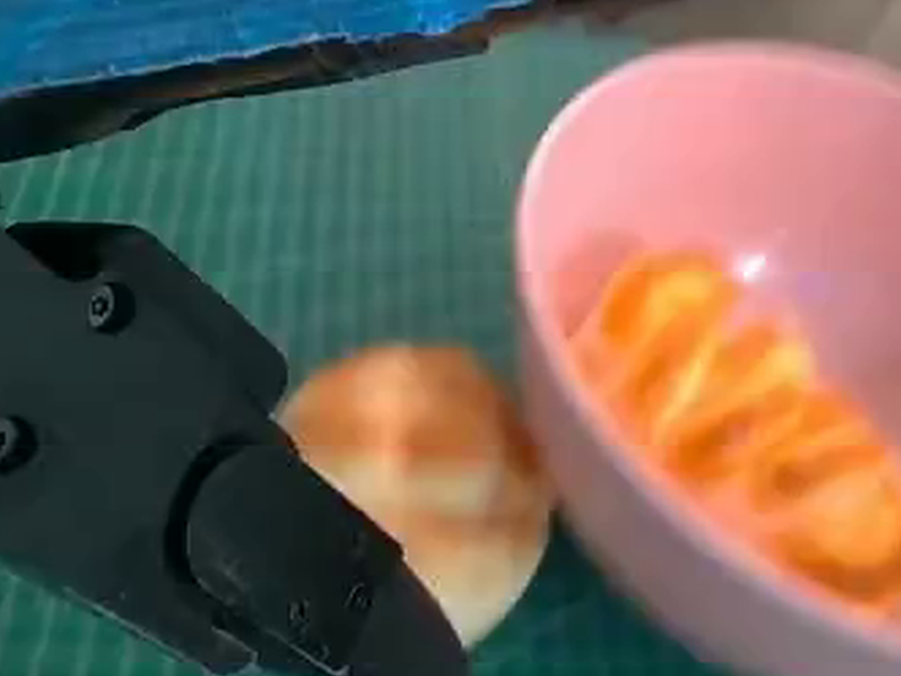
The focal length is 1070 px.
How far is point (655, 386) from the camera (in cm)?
27.9
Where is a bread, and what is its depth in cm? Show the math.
Location: (413, 430)
Edges: (350, 360), (532, 572)
Size in pixels = √((532 − 350)² + (572 − 360)²) = 279 px
Physical size ≈ 7.1 cm
Distance = focal length × physical size / size in pixels = 1070 × 7.1 / 279 = 27.2 cm
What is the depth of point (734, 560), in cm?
20.1
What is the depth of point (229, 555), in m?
0.087
